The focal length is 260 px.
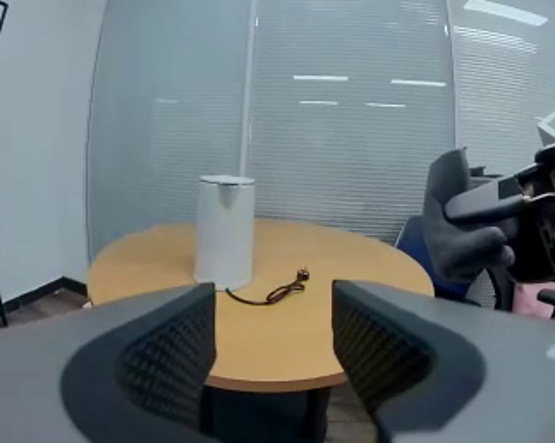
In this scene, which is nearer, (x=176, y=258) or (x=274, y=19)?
(x=176, y=258)

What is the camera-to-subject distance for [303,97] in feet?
3.973

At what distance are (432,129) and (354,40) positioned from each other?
629 millimetres

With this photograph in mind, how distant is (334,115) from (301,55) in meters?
0.372

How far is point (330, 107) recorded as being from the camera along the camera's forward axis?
1.203 metres

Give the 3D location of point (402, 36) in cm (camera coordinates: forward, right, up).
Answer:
(105.4, 67.5, 95.1)

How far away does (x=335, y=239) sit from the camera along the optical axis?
105.8cm

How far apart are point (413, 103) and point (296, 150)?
66.3 centimetres

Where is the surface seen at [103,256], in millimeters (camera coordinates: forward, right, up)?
(693, -499, -120)

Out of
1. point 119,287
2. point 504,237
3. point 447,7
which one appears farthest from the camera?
point 447,7

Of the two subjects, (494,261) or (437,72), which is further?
(437,72)

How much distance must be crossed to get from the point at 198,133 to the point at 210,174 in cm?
23.9

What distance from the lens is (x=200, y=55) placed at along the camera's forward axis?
4.047 ft

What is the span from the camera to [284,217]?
1368mm

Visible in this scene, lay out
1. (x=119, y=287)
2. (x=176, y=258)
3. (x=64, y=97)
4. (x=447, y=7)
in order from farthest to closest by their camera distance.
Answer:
(x=64, y=97) → (x=447, y=7) → (x=176, y=258) → (x=119, y=287)

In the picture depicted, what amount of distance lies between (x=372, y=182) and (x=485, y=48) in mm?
1034

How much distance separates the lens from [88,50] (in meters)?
1.289

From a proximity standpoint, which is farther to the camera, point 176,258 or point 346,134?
point 346,134

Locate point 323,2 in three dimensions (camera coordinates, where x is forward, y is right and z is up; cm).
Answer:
(106.9, 25.1, 117.4)

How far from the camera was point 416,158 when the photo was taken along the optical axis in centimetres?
119.8

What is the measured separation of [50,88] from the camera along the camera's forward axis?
1.210m

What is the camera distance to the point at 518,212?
0.598ft

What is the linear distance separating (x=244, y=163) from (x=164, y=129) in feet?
1.739
